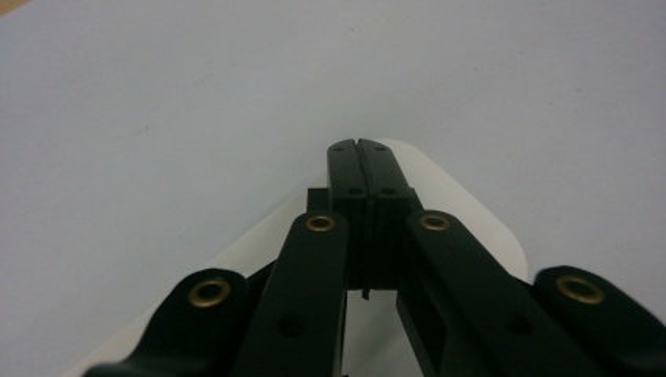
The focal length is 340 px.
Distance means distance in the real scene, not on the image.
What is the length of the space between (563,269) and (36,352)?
172 mm

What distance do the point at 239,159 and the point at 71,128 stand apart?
0.298ft

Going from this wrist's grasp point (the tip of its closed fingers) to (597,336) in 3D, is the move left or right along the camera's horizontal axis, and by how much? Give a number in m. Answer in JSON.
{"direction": "right", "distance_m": 0.035}

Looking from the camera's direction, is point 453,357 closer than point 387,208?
Yes

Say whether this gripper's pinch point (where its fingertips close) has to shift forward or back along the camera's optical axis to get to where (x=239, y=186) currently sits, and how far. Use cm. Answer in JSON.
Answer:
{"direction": "forward", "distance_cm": 4.1}

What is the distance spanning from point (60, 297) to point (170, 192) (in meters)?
0.06

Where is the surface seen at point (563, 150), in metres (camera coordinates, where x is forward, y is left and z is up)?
(0.147, -0.100, 0.017)

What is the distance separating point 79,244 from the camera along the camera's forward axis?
5.61 inches

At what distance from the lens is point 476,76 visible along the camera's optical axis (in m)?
0.17

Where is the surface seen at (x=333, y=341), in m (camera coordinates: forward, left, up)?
(0.049, 0.000, -0.022)

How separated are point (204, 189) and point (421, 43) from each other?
13.1cm

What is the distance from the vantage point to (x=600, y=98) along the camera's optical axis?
0.16 m

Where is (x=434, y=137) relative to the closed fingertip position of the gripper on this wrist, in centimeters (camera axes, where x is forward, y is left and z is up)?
(4.6, -4.1, 1.8)

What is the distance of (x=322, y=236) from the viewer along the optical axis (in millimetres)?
73

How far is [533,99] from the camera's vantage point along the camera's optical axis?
0.520 feet

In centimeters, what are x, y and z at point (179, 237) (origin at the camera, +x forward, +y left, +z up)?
(14.1, 6.4, -2.0)

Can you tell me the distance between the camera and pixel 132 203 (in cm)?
14.9

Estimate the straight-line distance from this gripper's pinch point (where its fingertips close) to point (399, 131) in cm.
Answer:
5.9

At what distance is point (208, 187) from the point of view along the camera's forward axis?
0.15m

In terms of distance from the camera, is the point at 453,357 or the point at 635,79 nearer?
the point at 453,357

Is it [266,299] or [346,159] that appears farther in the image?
[346,159]

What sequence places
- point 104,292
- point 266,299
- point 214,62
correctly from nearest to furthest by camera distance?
point 266,299 < point 104,292 < point 214,62

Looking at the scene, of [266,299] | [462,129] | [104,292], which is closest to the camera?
[266,299]

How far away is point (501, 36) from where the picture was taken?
6.92 inches

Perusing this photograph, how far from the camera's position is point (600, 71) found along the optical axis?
0.534 feet

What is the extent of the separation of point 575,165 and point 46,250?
226 millimetres

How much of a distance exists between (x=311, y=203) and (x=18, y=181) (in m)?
0.15
